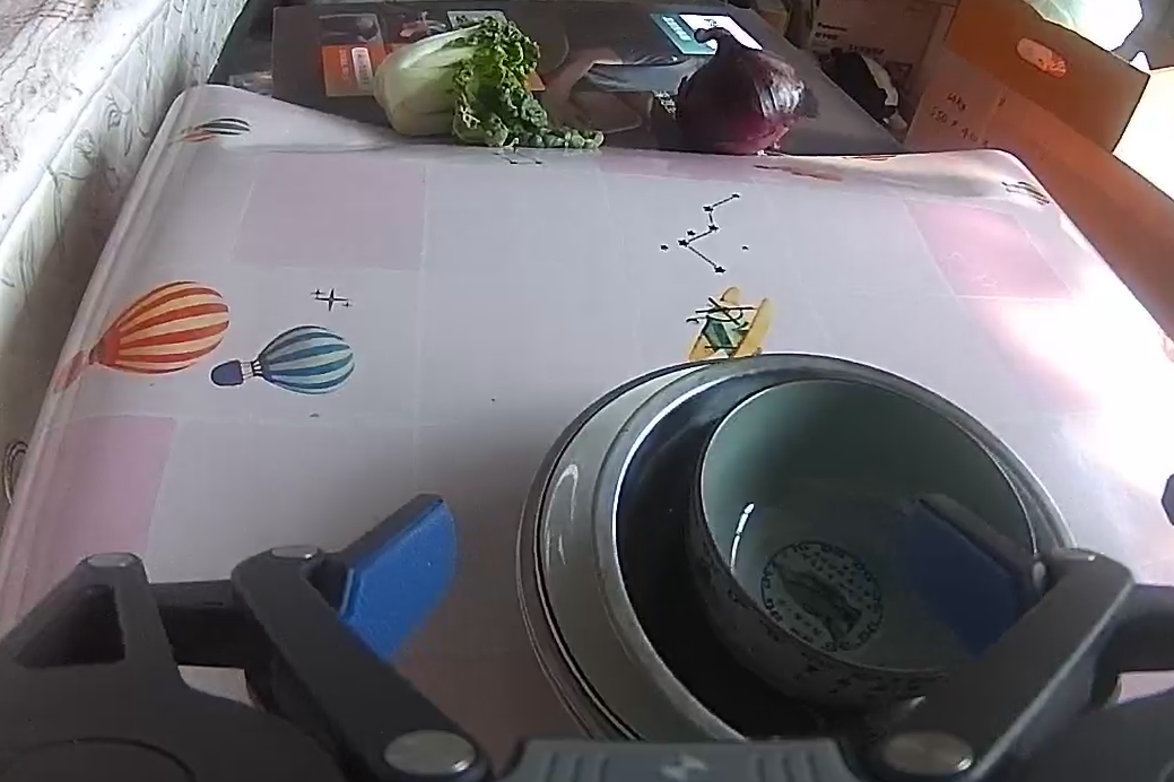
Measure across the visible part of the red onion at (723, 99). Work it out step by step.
Physical size ≈ 8.6 cm
Edge pixels: (684, 82), (787, 128)
Apparent size = √((787 − 684)² + (128 − 82)²) = 113 px
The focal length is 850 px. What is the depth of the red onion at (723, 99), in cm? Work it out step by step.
Depth = focal length × physical size / apparent size = 850 × 8.6 / 113 = 64.7 cm
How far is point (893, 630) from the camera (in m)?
0.271
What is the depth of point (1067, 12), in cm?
95.2
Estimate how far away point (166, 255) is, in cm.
37.2
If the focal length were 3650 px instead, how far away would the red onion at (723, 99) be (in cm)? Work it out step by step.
Depth = focal length × physical size / apparent size = 3650 × 8.6 / 113 = 277.8 cm
